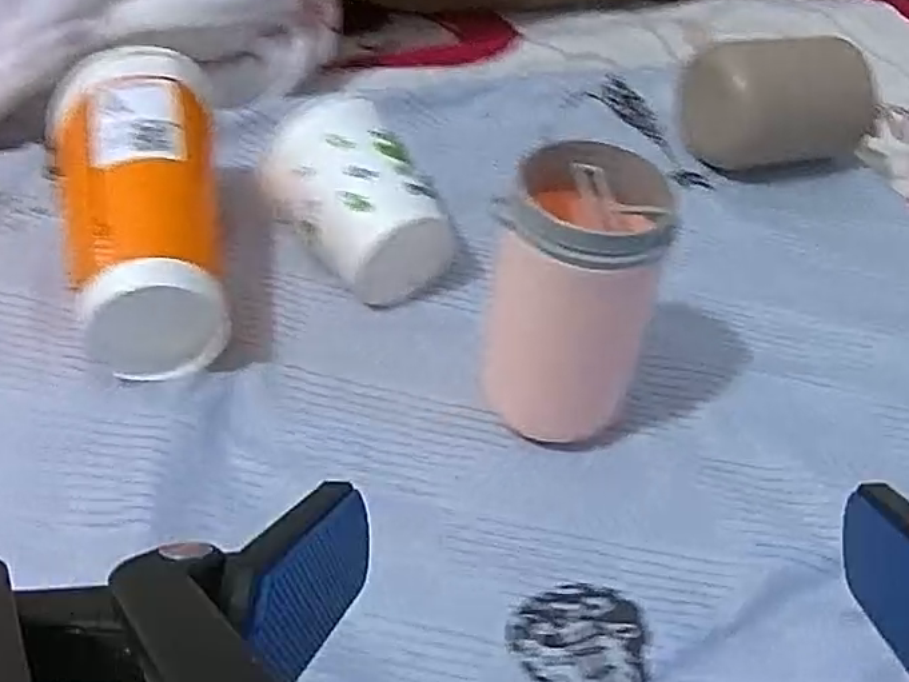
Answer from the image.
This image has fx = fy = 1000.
Would the orange bottle at <138, 206> need a longer hook than the taupe cup at <778, 102> to pull it in to the camera? no
If the orange bottle at <138, 206> were mistakenly moved to exactly where the taupe cup at <778, 102> is, would it shift to the left or right? right
Which way would a fan aimed from the orange bottle at <138, 206> at the taupe cup at <778, 102> push the air, right or left as seen by the camera? right
Suppose the white paper cup at <361, 215> leans over sideways onto the pink cup at <574, 299>. Which side of the white paper cup at <361, 215> should be propped, right or left, camera's view? right
Which way in the image should the pink cup at <574, 299> be dragged so it ends up nearer the white paper cup at <361, 215>, right or left? left
Does `assert z(the orange bottle at <138, 206>) >= z(the taupe cup at <778, 102>)` pass, with z the distance along the camera's optical axis? no
